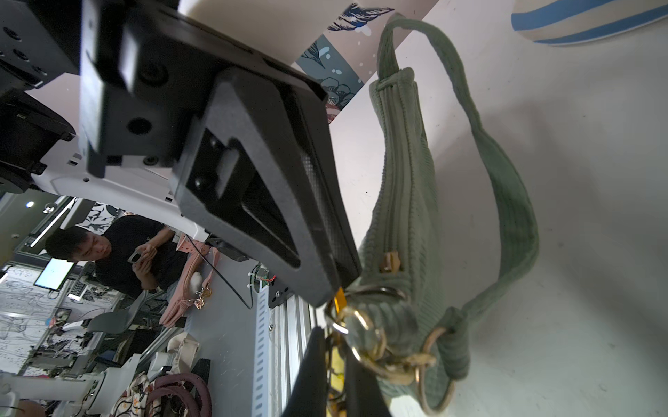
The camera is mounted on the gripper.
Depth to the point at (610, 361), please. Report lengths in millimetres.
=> 146
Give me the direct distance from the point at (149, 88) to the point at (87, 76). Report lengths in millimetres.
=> 18
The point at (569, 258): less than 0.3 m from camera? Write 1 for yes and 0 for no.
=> 1
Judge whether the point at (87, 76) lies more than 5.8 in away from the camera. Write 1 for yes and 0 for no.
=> 0
